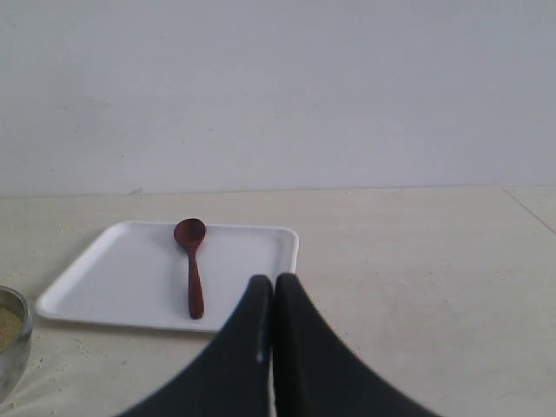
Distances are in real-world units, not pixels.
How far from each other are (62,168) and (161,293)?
34.1 centimetres

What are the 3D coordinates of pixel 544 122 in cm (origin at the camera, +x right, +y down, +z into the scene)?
(40.6, -10.4, 65.5)

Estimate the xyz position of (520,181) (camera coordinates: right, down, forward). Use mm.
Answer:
(397, -15, 701)

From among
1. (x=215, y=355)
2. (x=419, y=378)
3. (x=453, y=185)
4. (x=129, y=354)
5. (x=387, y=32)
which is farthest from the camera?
(x=453, y=185)

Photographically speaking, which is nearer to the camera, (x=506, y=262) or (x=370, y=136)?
(x=506, y=262)

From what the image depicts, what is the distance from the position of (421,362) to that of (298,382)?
353 millimetres

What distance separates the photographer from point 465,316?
42.9 centimetres

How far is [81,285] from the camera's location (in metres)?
0.49

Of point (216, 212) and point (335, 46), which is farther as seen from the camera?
point (216, 212)

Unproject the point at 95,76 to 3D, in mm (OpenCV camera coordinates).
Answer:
(-261, -164, 623)

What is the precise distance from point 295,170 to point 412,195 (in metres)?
0.19

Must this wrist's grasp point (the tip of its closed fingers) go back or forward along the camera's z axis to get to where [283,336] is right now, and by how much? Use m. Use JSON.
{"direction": "back", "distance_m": 0.031}

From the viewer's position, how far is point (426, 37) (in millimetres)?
597

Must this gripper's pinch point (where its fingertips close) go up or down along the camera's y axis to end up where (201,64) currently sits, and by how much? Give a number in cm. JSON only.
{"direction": "up", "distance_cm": 21.2}

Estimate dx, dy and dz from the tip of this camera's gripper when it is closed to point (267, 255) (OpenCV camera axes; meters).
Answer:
(-0.011, 0.049, 0.409)

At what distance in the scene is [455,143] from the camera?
26.40 inches

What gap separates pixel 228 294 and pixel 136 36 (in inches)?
14.95

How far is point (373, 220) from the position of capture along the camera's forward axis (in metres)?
0.61

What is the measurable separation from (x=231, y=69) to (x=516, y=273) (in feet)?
1.47

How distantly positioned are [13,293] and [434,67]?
1.895 ft

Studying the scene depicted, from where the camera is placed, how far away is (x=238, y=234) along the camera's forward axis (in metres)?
0.57

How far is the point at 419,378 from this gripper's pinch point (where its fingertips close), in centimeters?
29.9

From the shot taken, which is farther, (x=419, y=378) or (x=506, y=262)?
(x=506, y=262)

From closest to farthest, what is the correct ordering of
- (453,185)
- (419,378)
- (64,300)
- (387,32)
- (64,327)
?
(419,378), (64,327), (64,300), (387,32), (453,185)

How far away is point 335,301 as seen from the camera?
1.484ft

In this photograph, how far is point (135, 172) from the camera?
27.19 inches

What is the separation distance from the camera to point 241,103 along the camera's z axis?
640 mm
